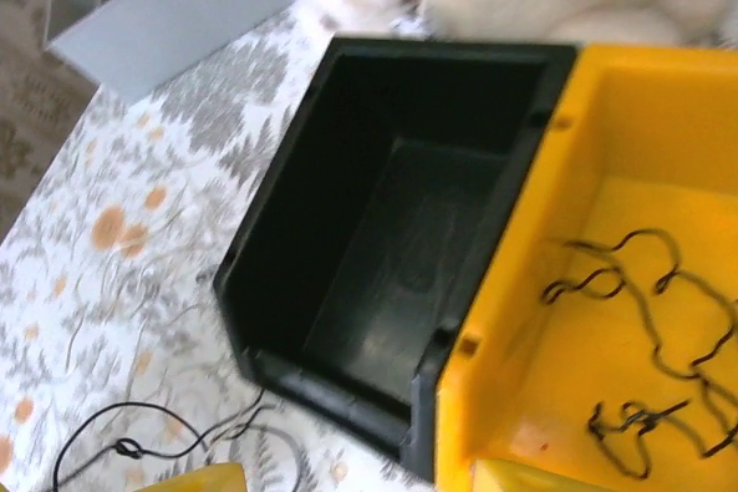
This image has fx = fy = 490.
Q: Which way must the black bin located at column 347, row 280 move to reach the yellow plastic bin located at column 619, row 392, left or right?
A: right
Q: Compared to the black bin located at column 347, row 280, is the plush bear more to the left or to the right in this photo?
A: right
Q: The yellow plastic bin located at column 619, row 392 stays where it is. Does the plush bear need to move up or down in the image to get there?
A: down
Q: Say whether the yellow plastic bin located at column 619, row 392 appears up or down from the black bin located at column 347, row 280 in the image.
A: down
